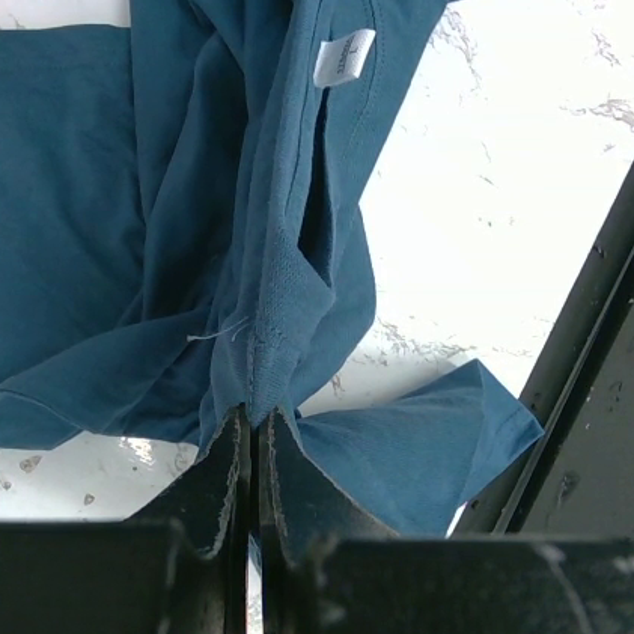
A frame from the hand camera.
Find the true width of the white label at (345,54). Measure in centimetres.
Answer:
The width across the white label at (345,54) works out to 1.6 cm.
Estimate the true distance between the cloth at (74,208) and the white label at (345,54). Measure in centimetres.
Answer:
The distance from the cloth at (74,208) to the white label at (345,54) is 16.9 cm.
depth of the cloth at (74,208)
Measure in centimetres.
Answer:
Along the camera's viewing axis, the cloth at (74,208) is 28.5 cm out.
